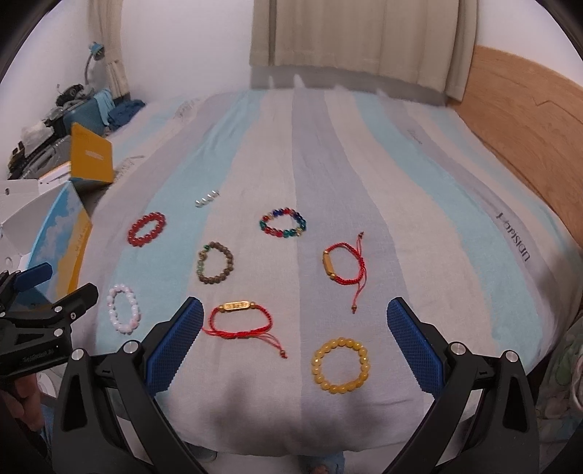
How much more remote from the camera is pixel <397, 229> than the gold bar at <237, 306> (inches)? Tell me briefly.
Measured from the camera, pixel <397, 229> sits behind the gold bar at <237, 306> by 4.1 in.
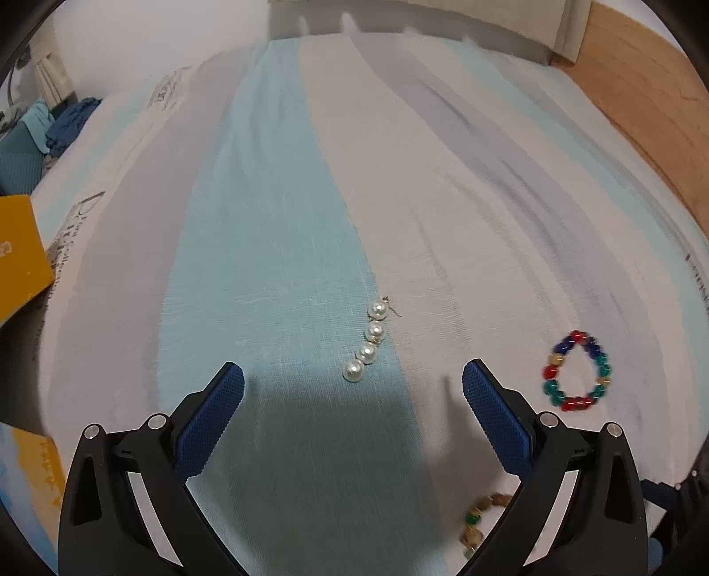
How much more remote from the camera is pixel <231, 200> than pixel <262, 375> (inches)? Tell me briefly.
Measured from the camera, pixel <231, 200> sits behind pixel <262, 375> by 3.0 in.
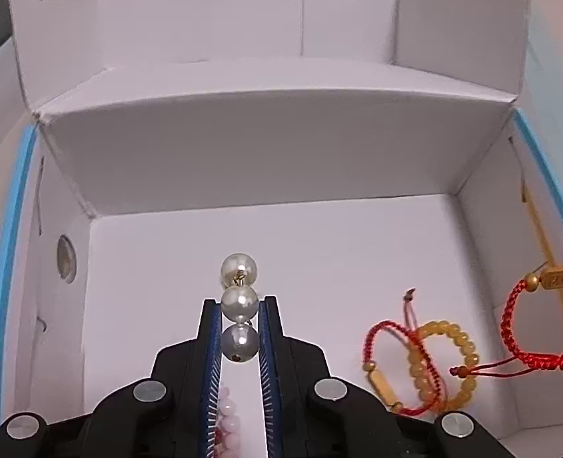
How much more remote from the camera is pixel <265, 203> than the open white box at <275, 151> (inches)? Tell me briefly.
Measured from the camera, pixel <265, 203> sits behind the open white box at <275, 151> by 2.0 in.
